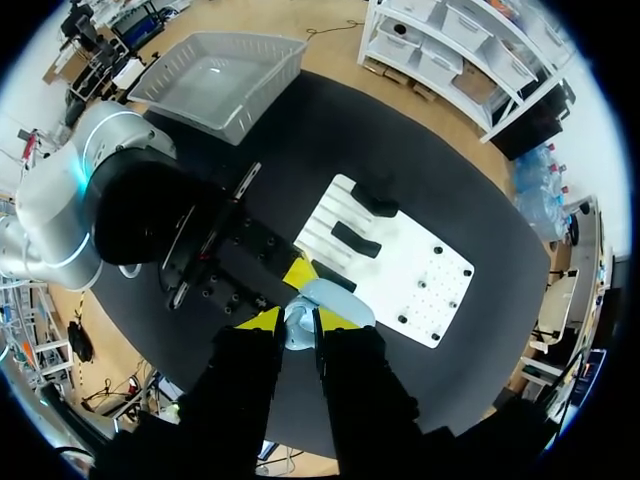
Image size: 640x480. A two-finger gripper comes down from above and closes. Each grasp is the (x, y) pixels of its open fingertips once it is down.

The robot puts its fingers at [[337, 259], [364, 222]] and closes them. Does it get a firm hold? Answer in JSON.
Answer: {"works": true}

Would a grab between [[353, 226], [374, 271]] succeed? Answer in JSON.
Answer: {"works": false, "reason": "slips"}

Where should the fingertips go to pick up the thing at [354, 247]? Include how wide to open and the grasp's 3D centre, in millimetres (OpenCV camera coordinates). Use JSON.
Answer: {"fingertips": [[344, 254], [360, 228]], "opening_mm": 42, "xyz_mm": [62, 11, 284]}

